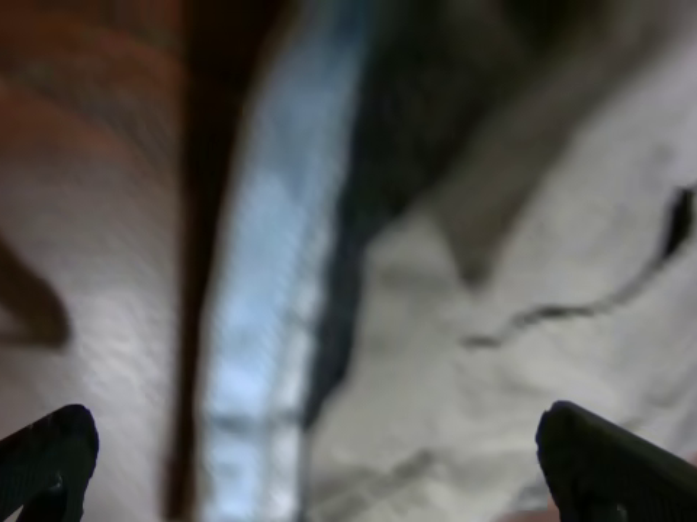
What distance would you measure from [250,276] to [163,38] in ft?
0.175

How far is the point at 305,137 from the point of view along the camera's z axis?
0.102 meters

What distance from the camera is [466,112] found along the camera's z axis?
125mm

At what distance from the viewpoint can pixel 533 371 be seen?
229mm

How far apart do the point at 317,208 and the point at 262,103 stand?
29 mm

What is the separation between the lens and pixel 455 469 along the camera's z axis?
0.232 m

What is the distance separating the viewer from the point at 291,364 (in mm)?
134

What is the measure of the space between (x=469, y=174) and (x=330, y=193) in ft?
0.153

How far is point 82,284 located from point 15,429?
0.130 ft

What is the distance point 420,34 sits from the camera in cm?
10.6

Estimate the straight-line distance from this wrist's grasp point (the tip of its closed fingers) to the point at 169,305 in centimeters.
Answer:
4.4

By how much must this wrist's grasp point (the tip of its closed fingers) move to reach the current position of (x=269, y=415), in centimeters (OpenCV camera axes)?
(-1.7, 1.2, 4.4)

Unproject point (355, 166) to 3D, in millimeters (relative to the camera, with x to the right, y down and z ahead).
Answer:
(1, -23, 113)

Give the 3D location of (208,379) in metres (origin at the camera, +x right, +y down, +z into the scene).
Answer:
(-0.037, 0.031, 0.122)

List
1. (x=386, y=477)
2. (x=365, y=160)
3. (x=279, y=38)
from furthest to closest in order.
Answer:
(x=386, y=477) > (x=365, y=160) > (x=279, y=38)

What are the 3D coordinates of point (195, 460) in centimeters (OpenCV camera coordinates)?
(-4.6, 6.0, 13.8)

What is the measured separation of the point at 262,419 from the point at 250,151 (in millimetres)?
81

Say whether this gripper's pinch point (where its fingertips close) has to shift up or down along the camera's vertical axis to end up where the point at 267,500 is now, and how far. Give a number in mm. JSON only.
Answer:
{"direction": "down", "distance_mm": 48}

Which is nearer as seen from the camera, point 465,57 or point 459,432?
point 465,57

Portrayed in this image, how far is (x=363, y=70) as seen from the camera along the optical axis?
0.102 meters

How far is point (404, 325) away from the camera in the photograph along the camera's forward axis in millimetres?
157

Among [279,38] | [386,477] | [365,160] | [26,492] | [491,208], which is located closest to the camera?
[26,492]

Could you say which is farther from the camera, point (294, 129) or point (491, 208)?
point (491, 208)

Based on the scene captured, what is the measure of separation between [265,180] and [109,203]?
0.032m

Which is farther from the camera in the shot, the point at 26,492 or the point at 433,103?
the point at 433,103

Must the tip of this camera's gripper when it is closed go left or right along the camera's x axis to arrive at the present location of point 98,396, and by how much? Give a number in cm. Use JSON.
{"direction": "left", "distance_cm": 5.3}

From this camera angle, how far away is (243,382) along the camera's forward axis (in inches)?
4.99
